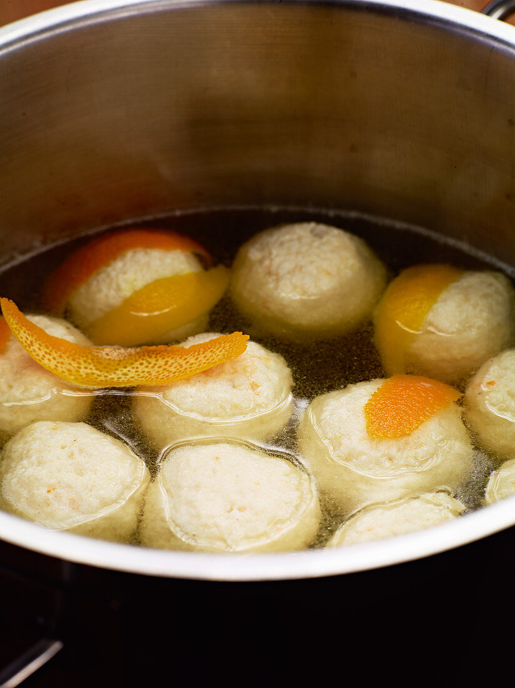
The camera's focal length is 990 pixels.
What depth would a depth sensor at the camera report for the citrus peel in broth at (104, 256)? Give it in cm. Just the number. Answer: 34.8
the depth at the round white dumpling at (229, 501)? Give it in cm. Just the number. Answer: 27.4
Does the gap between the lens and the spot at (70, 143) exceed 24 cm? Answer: yep
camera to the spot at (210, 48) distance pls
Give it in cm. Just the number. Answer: 34.8
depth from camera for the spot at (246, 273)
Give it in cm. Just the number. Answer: 34.8
